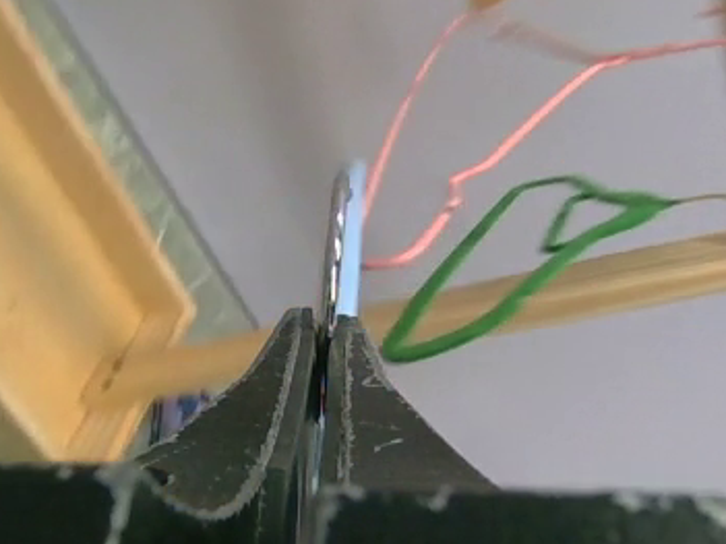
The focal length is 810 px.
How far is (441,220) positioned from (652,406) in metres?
0.367

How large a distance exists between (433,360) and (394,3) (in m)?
0.453

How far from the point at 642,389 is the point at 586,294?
0.474 metres

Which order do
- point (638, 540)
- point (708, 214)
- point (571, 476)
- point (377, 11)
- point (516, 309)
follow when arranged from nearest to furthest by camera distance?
point (638, 540) → point (516, 309) → point (377, 11) → point (708, 214) → point (571, 476)

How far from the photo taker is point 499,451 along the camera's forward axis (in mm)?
1100

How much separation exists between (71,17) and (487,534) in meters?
0.836

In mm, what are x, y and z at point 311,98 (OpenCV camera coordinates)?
(-51, -173, 800)

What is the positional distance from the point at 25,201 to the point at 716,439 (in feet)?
2.780

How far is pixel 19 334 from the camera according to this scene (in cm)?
64.0

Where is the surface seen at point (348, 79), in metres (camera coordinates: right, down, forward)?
(-0.014, -0.187, 0.780)

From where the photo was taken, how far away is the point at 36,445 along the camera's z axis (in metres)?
0.578

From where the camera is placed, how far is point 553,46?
0.725m

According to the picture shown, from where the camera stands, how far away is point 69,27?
776 millimetres

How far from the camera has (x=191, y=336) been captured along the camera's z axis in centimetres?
87.7

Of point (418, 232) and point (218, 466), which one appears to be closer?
point (218, 466)

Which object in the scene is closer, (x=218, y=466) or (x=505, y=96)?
(x=218, y=466)

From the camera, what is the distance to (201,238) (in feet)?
3.074

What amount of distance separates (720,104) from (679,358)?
323 millimetres

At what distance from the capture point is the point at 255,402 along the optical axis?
0.326 feet

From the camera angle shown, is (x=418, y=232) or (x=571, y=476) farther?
(x=571, y=476)

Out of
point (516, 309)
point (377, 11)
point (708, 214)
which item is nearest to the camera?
point (516, 309)

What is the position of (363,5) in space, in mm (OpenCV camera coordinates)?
(0, -242, 724)

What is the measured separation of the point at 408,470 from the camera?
7.9 centimetres
